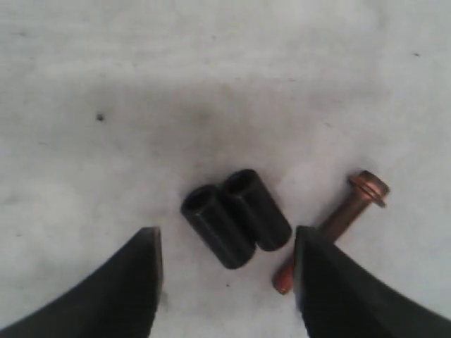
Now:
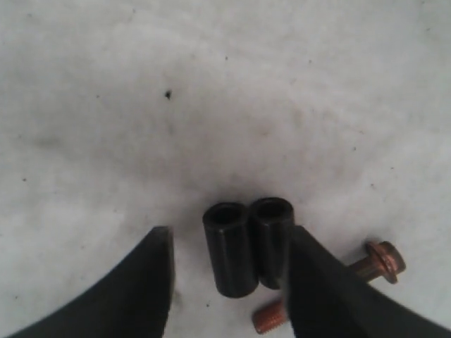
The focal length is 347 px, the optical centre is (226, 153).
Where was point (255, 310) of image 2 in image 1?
[272, 274]
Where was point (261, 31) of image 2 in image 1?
[157, 29]
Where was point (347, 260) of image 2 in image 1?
[337, 199]
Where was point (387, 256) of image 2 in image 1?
[367, 184]
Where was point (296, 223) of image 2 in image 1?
[272, 185]
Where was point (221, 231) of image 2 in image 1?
[198, 215]
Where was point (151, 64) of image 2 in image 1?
[73, 96]
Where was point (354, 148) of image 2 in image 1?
[294, 98]
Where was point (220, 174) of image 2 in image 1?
[180, 168]
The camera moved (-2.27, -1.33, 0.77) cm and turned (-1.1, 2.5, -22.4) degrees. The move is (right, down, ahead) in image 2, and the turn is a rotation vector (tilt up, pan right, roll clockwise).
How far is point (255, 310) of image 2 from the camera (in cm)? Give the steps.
Match in image 1: (272, 274)
Lens distortion: small
Corrected for the turn = (272, 274) rotated by (1.1, -2.5, 22.4) degrees = (209, 272)
Disparity in x = 209 - 255 = -46 px
Pixels from centre = 209 - 226 = -17 px
Depth = (focal length * move right - pixels from centre * move ahead) / disparity = (347 * (-2.27) - (-17) * 0.77) / (-46) = (-787.69 - (-13.09)) / (-46) = -774.6 / (-46) = 16.8 cm
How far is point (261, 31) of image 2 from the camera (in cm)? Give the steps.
Match in image 1: (157, 29)
Lens distortion: small
Corrected for the turn = (157, 29) rotated by (1.1, -2.5, 22.4) degrees = (196, 1)
Disparity in x = 196 - 261 = -65 px
Pixels from centre = 196 - 226 = -30 px
Depth = (focal length * move right - pixels from centre * move ahead) / disparity = (347 * (-2.27) - (-30) * 0.77) / (-65) = (-787.69 - (-23.1)) / (-65) = -764.59 / (-65) = 11.8 cm
